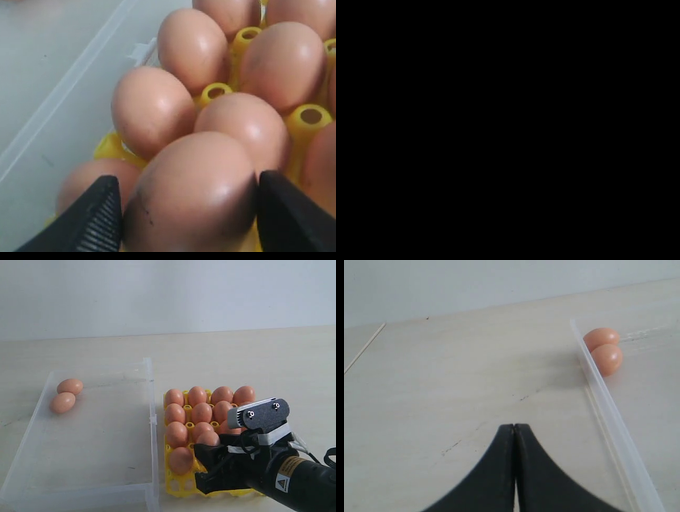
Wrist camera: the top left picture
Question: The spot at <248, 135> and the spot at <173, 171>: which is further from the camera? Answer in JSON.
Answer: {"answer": "spot at <248, 135>"}

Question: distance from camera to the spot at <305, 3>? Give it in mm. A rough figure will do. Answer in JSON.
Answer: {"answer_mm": 186}

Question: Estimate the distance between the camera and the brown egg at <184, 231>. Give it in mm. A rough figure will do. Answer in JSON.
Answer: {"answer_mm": 104}

